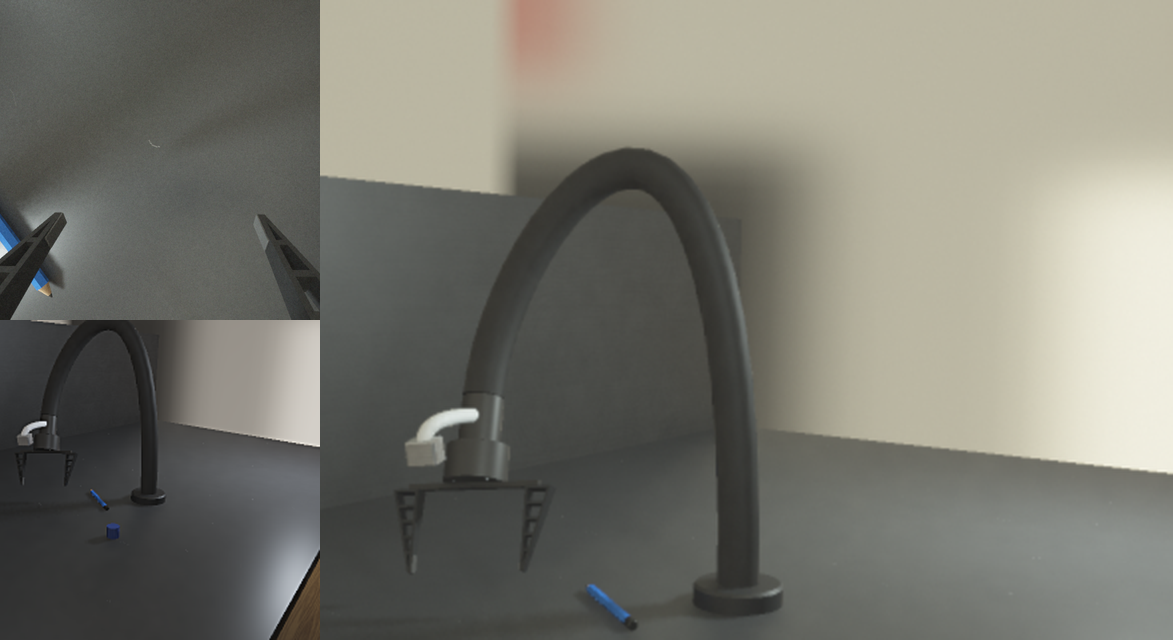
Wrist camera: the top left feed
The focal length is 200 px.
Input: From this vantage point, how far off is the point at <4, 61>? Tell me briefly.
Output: The range from the camera to the point at <4, 61> is 6.2 in.
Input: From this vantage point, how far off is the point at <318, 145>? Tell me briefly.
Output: The range from the camera to the point at <318, 145> is 4.9 in.
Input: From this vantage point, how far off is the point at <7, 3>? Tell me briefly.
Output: The range from the camera to the point at <7, 3> is 6.0 in.
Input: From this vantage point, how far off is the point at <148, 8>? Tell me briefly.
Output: The range from the camera to the point at <148, 8> is 5.3 in.
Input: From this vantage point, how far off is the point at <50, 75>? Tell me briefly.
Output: The range from the camera to the point at <50, 75> is 6.0 in.
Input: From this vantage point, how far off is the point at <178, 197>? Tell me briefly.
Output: The range from the camera to the point at <178, 197> is 5.8 in.
